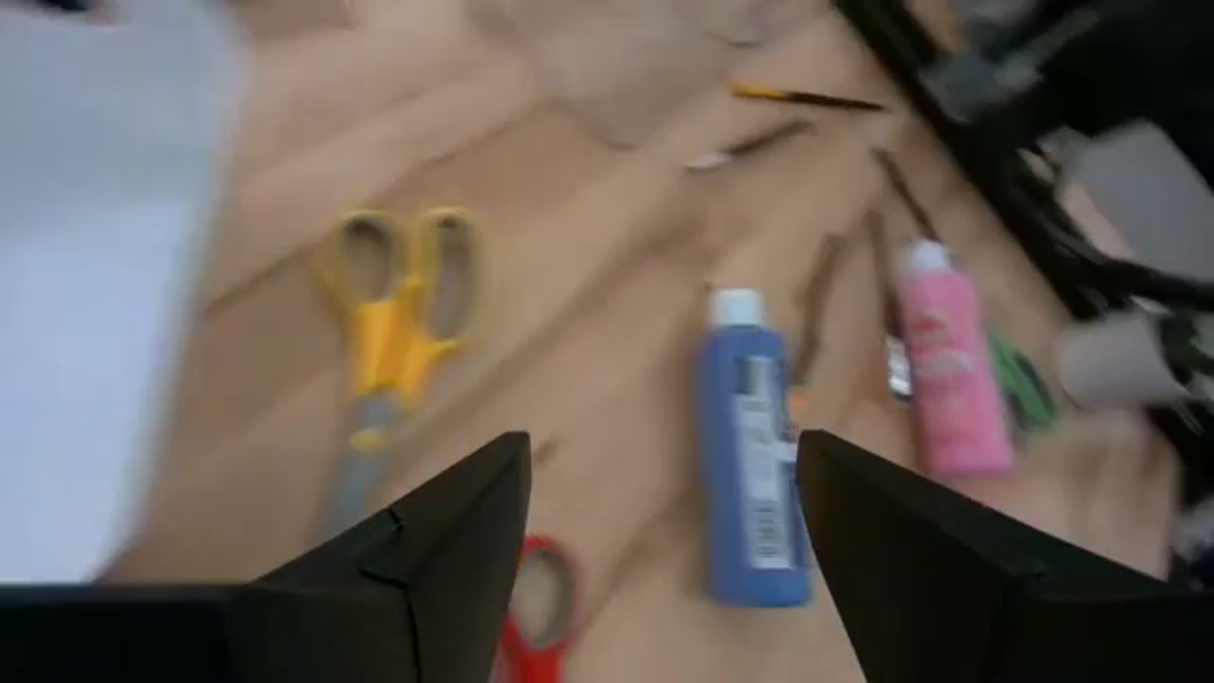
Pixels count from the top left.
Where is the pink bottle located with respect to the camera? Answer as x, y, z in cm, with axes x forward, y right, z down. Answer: (40.1, 21.8, 1.5)
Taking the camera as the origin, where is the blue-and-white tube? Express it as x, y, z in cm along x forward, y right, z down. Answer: (29.9, 6.4, 4.8)
